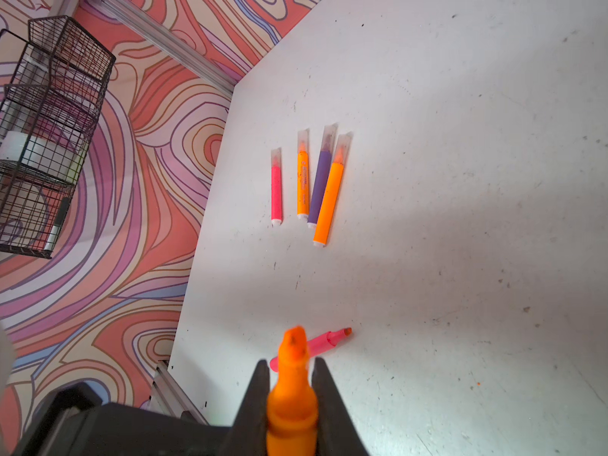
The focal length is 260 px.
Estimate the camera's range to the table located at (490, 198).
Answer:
203 mm
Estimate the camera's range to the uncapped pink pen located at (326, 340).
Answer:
258 mm
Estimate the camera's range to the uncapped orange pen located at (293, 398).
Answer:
69 mm
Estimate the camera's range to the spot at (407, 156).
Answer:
262 mm
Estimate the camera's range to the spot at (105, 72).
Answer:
485 mm
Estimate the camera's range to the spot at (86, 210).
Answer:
516 mm
